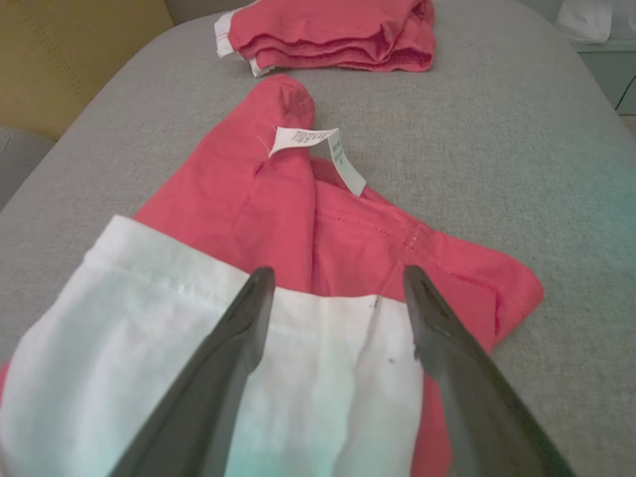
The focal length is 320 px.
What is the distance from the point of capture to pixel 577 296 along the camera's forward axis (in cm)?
13.5

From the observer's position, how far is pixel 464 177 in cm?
18.0

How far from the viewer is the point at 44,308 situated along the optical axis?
0.562 feet

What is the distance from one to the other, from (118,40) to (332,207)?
1.635ft

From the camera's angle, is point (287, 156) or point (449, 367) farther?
point (287, 156)

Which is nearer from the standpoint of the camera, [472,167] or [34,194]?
[472,167]

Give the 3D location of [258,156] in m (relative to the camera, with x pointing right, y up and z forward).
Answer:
(-0.029, 0.040, 0.163)

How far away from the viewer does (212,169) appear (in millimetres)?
162

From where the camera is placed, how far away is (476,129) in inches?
8.04

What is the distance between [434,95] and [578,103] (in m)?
0.11

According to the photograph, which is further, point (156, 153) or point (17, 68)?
point (17, 68)

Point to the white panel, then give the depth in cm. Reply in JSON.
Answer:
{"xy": [146, 345], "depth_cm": 10.5}

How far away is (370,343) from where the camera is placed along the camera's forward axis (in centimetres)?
11.3

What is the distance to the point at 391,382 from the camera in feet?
0.35

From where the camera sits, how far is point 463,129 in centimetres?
20.5

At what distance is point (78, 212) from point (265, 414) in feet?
0.63

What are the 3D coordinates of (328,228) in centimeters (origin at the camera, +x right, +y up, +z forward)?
(0.5, 0.4, 14.6)

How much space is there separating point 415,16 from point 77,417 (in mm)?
339
